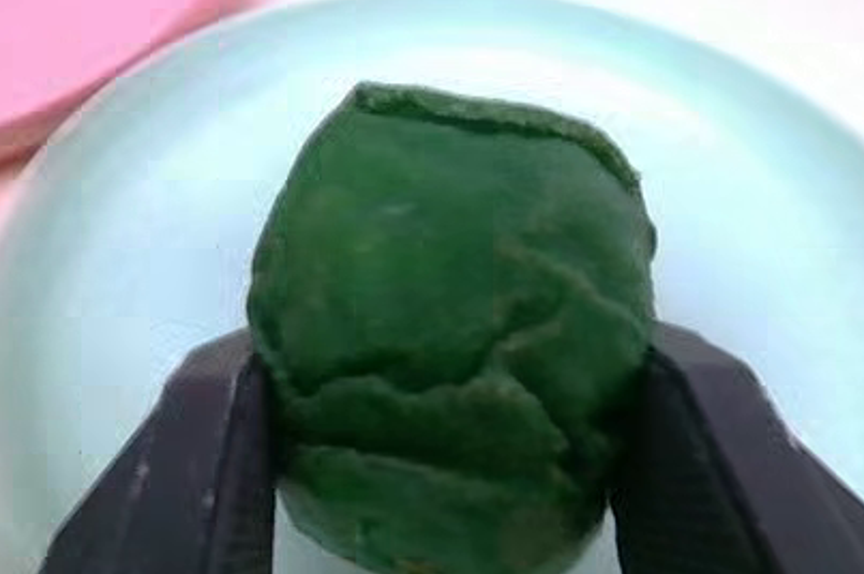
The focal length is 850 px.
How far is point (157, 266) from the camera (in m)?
0.18
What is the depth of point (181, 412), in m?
0.07
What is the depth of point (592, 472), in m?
0.08
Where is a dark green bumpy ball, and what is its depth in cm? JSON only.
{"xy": [451, 337], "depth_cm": 7.4}
